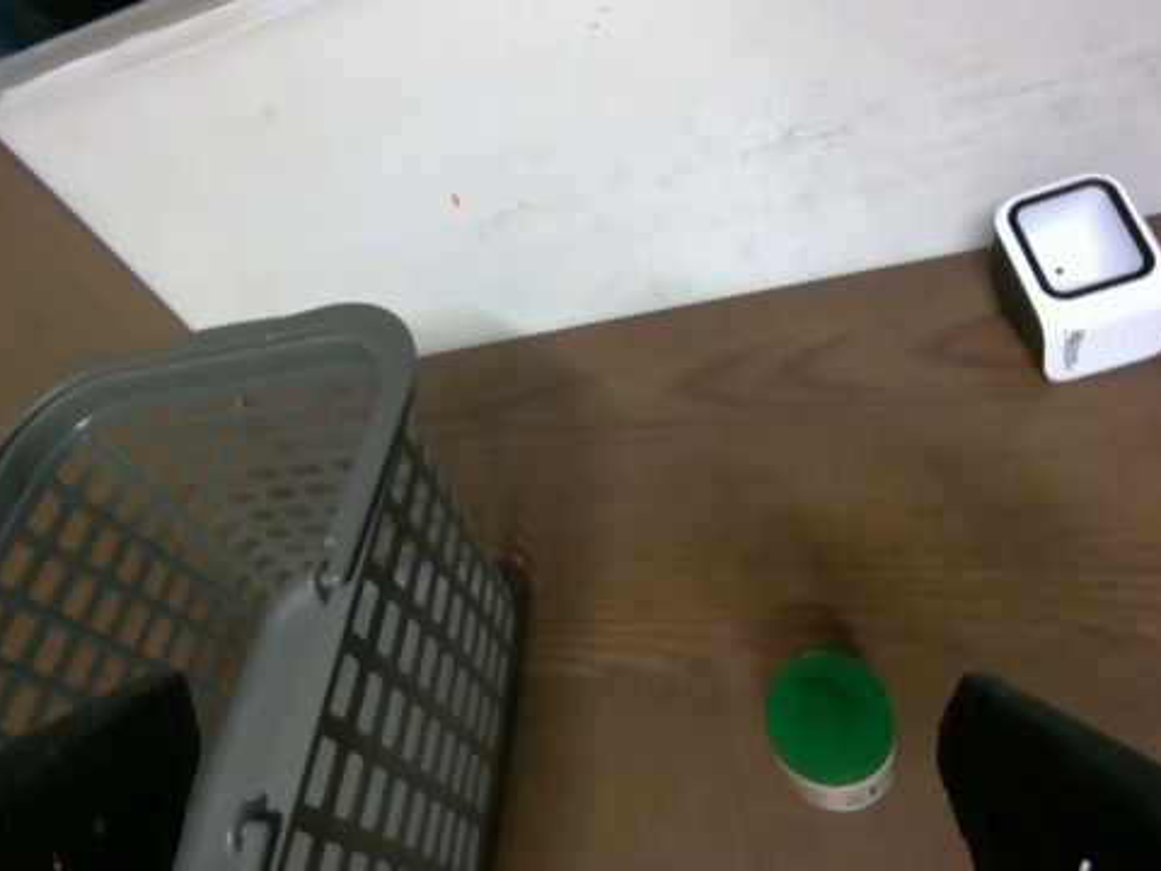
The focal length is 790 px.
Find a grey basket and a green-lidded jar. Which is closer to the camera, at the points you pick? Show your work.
Grey basket: pixel (204, 523), depth ≈ 57.7 cm
Green-lidded jar: pixel (828, 705), depth ≈ 41.5 cm
Compare the depths: 41.5 < 57.7
Answer: green-lidded jar
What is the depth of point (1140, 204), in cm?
61.1
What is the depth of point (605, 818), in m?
0.496
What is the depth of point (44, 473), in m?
0.487
